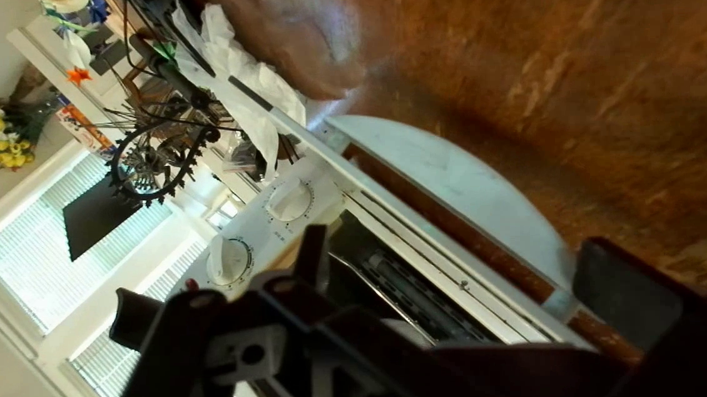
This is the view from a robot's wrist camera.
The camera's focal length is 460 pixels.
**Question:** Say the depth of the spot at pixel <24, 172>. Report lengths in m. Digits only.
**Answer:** 2.48

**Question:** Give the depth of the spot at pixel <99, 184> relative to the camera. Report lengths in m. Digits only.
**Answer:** 2.30

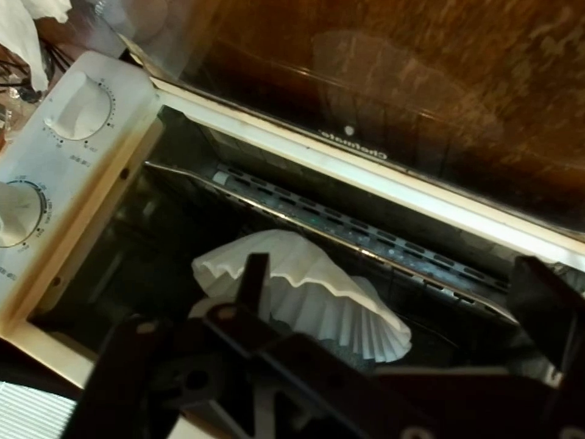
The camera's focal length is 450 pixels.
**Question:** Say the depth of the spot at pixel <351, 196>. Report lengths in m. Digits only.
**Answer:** 0.32

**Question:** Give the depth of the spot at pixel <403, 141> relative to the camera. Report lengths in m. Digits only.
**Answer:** 0.25

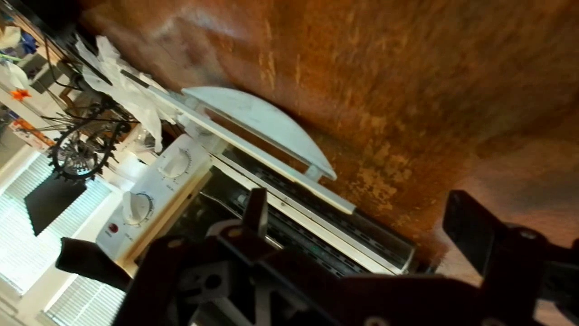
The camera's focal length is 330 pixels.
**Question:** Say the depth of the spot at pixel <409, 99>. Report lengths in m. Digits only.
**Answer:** 0.14

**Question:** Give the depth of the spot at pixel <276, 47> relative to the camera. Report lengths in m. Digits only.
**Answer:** 0.17

